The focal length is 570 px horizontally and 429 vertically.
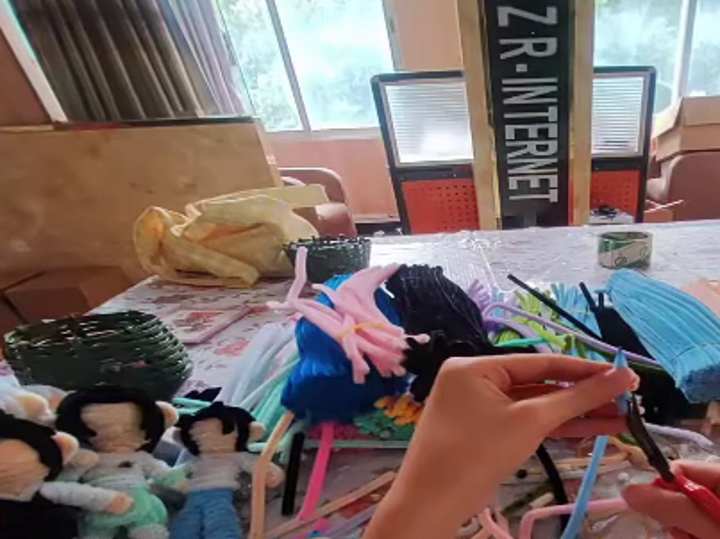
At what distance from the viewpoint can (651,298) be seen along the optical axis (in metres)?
0.500

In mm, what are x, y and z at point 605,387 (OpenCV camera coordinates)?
(99, 61, 218)

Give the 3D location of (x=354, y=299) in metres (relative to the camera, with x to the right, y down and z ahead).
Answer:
(-0.004, 0.033, 0.499)

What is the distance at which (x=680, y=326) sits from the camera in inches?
16.34

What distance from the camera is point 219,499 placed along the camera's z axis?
349 mm

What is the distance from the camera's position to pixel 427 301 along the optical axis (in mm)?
465

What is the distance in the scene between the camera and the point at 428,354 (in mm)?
357

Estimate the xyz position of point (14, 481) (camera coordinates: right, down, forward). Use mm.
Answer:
(-173, 143, 318)

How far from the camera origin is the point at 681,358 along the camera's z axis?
1.228 feet

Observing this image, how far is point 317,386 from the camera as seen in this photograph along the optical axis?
385 mm

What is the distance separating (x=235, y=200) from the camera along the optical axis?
965 mm

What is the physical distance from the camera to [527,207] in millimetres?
4663
